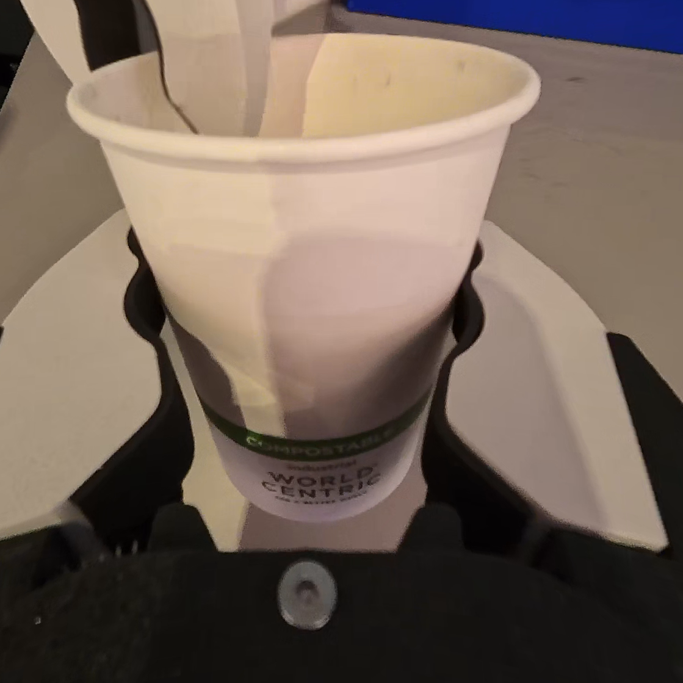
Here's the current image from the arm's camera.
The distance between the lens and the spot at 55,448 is 67 mm.
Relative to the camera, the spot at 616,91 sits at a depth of 346 mm.
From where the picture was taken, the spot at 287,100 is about 123 mm away.
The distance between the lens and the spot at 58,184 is 304 mm.
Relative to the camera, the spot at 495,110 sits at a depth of 68 mm.
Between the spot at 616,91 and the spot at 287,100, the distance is 332 mm.
